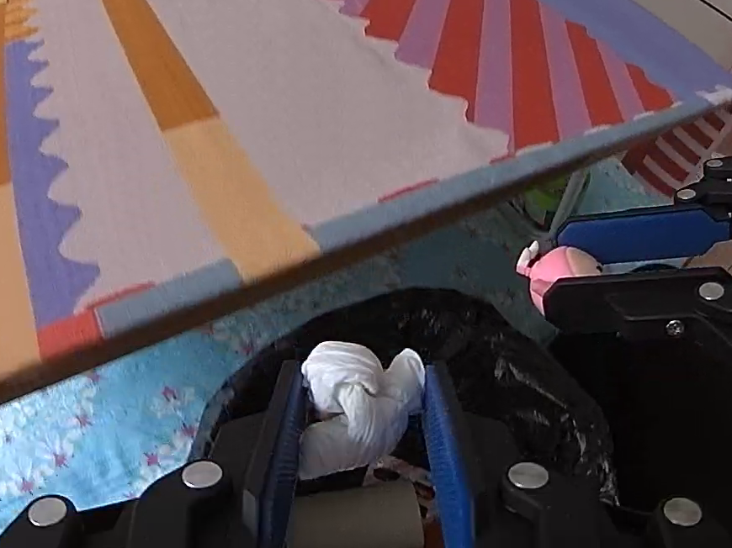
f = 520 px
Moving the white tissue wad and the tube only sideways so that one eclipses the other as seen from the camera, which does the eclipsing, the tube or the white tissue wad?
the white tissue wad
If pixel size alone were used to judge real size, would that method overestimate or underestimate the tube relative to the white tissue wad?
underestimate
Viewed upside down, would the white tissue wad look higher in the photo than the tube?
no
